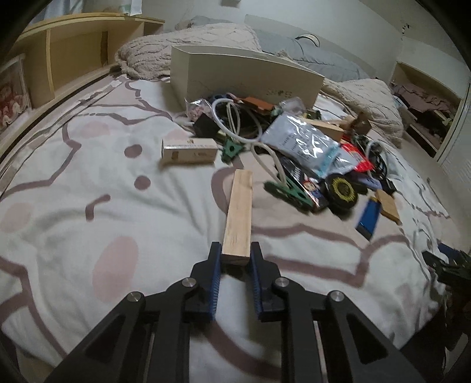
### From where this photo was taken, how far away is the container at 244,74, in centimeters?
24.9 centimeters.

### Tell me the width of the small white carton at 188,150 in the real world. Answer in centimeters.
Maybe 2.7 centimeters.

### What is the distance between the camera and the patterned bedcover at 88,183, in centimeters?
12.6 centimeters.

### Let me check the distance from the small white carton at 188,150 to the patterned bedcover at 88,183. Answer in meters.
About 0.103 meters apart.

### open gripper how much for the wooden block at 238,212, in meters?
I'd put it at 0.018 meters.

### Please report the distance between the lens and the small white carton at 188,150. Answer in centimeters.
Around 16.5 centimeters.

